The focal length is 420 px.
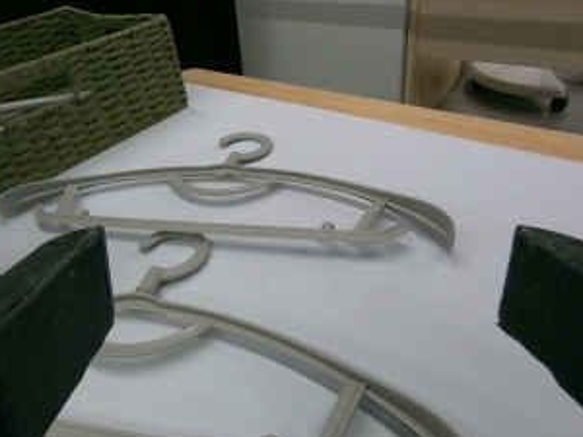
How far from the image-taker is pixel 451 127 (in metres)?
0.473

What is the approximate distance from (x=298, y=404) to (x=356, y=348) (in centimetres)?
5.0

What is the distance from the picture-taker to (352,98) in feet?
1.859

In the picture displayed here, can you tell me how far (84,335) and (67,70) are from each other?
1.473 ft

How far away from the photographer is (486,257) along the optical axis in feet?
1.014

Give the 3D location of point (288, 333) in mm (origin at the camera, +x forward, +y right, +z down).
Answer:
(271, -2, 73)

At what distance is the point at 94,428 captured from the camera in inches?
9.01

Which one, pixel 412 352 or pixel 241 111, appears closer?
pixel 412 352

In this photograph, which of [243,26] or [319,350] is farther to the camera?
[243,26]

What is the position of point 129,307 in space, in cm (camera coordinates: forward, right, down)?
(29.4, -11.5, 6.4)

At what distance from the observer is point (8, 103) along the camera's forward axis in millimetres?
405

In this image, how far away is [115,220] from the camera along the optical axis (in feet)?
1.222

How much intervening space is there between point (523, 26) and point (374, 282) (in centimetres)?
130.2

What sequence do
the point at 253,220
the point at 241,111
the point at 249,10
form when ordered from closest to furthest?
the point at 253,220 → the point at 241,111 → the point at 249,10

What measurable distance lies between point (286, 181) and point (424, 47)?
1263 mm

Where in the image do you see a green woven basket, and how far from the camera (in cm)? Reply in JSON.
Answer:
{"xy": [98, 70], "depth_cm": 46.2}

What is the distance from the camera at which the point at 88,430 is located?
0.750ft

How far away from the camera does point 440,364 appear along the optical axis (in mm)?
246
